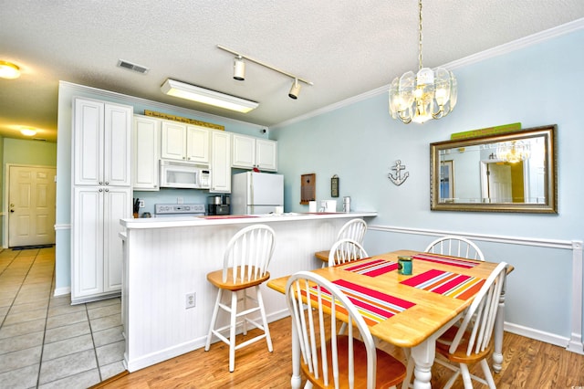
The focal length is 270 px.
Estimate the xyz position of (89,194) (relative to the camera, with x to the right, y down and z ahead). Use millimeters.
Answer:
(-2325, 5, 3129)

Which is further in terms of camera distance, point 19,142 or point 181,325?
point 19,142

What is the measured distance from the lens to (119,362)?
1.95 m

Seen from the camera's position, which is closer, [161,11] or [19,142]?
[161,11]

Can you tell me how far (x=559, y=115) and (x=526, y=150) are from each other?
0.33 meters

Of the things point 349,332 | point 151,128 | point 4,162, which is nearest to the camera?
point 349,332

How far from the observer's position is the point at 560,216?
220cm

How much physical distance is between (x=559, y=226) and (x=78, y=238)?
4.67 m

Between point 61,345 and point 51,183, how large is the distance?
617 cm

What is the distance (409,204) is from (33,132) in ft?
23.5

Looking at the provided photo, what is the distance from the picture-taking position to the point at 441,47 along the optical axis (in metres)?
2.52

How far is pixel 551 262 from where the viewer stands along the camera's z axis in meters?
2.25

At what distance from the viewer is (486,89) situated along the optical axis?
2.61m

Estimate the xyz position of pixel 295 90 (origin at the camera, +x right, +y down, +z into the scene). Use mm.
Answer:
(36, -1156, 3035)

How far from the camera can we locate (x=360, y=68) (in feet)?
9.62

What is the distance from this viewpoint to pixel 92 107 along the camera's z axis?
315cm

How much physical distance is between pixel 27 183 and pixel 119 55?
19.4ft

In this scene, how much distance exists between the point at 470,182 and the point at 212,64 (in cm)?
286

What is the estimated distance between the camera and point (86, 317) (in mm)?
2727

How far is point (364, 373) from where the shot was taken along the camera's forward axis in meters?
1.13

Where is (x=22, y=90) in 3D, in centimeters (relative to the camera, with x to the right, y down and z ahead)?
(-348, -134, 351)

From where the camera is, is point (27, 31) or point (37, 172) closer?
point (27, 31)

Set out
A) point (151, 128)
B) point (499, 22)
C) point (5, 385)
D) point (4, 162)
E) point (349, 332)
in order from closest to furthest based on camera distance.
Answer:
point (349, 332) < point (5, 385) < point (499, 22) < point (151, 128) < point (4, 162)
